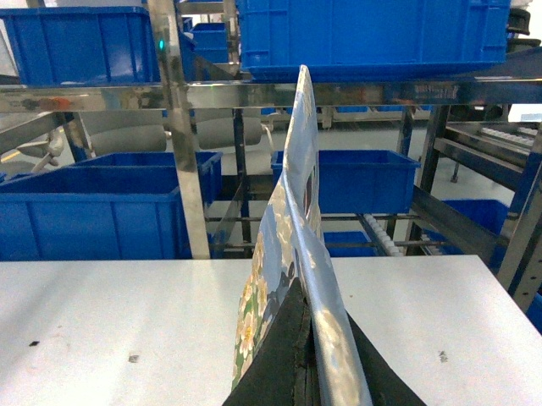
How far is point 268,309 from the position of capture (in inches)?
5.54

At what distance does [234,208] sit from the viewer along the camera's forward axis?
114.8 centimetres

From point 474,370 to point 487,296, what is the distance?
0.177m

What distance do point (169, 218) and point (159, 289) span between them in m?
0.172

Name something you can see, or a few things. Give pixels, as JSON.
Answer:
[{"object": "flower gift bag", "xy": [292, 212]}]

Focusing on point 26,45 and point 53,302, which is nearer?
point 53,302

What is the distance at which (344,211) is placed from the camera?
1.117 metres

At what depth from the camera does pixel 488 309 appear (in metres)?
0.578

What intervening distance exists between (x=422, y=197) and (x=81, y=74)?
3.536 feet

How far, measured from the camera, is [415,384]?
462mm

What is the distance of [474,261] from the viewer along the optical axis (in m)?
0.691

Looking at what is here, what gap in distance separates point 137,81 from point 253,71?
0.418 meters

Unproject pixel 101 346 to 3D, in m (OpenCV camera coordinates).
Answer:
(-0.274, 0.214, 0.525)

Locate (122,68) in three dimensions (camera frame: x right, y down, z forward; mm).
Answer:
(-366, -337, 796)

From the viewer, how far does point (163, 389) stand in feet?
1.518

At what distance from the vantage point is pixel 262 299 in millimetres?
150

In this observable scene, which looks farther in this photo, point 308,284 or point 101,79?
point 101,79

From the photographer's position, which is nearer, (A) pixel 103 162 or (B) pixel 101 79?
(B) pixel 101 79
